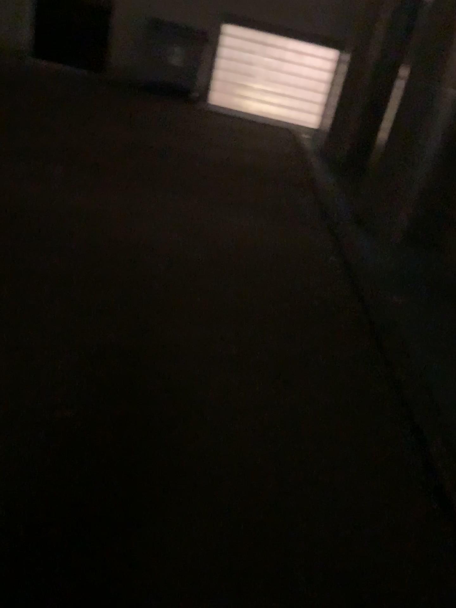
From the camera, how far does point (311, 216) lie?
16.3 feet

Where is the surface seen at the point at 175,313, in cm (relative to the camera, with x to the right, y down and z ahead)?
(-29, 9, 289)

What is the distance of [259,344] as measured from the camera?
2.75 metres

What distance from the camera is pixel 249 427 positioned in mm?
2146

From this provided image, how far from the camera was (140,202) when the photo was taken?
447cm

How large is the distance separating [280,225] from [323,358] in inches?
82.1

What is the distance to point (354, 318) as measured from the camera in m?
3.19

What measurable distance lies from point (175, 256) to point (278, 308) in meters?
0.89

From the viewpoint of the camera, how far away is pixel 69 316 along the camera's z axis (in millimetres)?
2666

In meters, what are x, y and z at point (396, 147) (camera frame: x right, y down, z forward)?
(1.51, -1.34, 4.55)

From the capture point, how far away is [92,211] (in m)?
4.06

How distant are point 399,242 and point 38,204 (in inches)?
122

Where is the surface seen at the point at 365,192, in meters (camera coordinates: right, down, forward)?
(1.34, -1.01, 4.92)

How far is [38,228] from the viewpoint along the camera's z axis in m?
3.60

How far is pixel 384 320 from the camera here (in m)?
3.22
